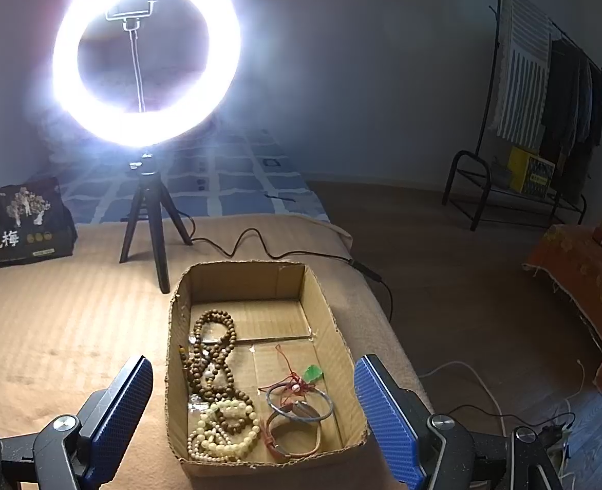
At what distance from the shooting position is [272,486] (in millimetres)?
225

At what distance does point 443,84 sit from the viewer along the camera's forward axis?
5.362 ft

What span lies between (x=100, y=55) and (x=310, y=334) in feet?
1.512

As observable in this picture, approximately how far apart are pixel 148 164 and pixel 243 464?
38.9 centimetres

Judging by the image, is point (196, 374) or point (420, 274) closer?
point (196, 374)

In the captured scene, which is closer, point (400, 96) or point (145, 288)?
point (145, 288)

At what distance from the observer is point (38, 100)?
2.646ft

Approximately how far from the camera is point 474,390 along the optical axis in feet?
2.340

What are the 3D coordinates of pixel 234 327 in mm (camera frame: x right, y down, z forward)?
(-79, 99, 366)

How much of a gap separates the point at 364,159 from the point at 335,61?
24.21 inches

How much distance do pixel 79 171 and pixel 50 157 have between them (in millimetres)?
247

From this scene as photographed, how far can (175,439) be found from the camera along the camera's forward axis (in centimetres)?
21.1

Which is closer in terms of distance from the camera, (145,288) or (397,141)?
(145,288)

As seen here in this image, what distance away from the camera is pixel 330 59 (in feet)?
4.928

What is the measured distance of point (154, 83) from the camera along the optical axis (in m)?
0.335

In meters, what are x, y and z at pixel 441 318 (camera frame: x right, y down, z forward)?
(0.476, 0.230, 0.958)

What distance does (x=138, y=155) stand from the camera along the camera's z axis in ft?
1.285
